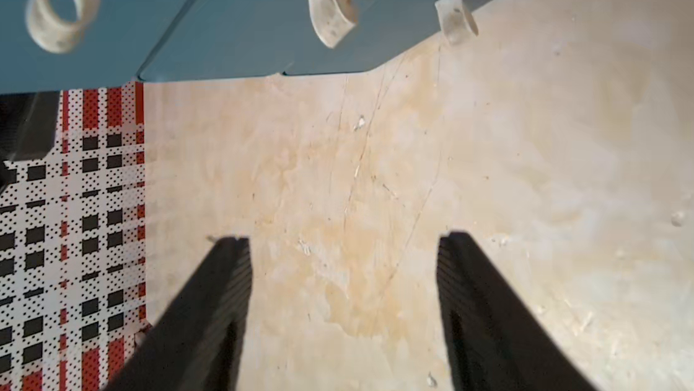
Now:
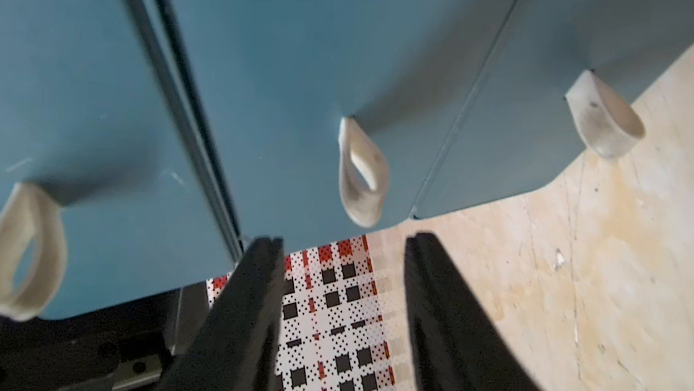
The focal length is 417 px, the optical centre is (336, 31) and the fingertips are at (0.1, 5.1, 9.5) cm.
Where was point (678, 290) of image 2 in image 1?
[440, 137]
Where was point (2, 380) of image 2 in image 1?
out of view
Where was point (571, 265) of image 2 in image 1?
[369, 126]
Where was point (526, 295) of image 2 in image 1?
[322, 149]
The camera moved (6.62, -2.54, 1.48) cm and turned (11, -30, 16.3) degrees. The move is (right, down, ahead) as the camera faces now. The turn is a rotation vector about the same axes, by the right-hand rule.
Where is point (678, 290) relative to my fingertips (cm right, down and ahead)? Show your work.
Same point in image 1: (440, 137)
Lens distortion: small
With the camera's turn undone = (440, 137) rotated by (-11, 30, -16.3) degrees = (821, 198)
Disparity in x = 821 − 678 = 143 px
Pixels from centre = 821 − 336 = 485 px
Depth = (focal length × move right − pixels from centre × move ahead) ÷ disparity = (417 × 6.62 − 485 × 1.48) ÷ 143 = (2760.54 − 717.8) ÷ 143 = 2042.74 ÷ 143 = 14.3 cm
Right of the camera ≈ 11.8 cm
Down from the camera ≈ 8.3 cm
Offset = (right, down, depth) − fingertips = (11.8, 8.3, 14.3) − (0.1, 5.1, 9.5) = (11.7, 3.2, 4.8) cm
Would the fingertips close on that exact spot? no
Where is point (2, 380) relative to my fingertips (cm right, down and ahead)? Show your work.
Same point in image 1: out of view, so can't triangulate
Depth by eye ≈ 16.0 cm
Right of the camera ≈ -12.9 cm
Down from the camera ≈ 12.5 cm
Offset = (right, down, depth) − fingertips = (-12.9, 12.5, 16.0) − (0.1, 5.1, 9.5) = (-13.0, 7.4, 6.5) cm
Would the fingertips close on that exact spot? no
